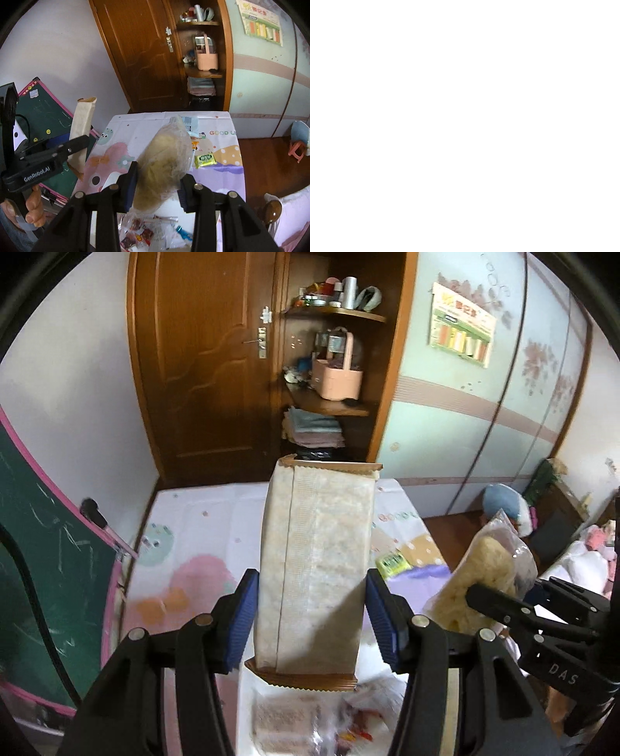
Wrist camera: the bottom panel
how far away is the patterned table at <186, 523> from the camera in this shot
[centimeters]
48.2 centimeters
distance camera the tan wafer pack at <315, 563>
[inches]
4.4 inches
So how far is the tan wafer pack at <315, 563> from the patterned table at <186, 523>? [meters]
0.461 meters
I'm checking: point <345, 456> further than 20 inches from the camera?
Yes
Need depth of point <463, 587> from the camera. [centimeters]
13.7 centimeters
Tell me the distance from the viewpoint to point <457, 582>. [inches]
5.7 inches
